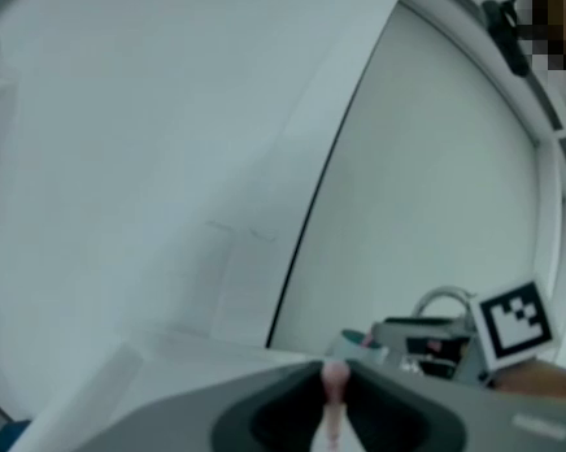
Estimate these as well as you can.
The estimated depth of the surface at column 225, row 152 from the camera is 14 inches.
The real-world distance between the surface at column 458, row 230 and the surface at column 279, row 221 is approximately 27 inches.
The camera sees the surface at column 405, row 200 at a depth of 21 inches.
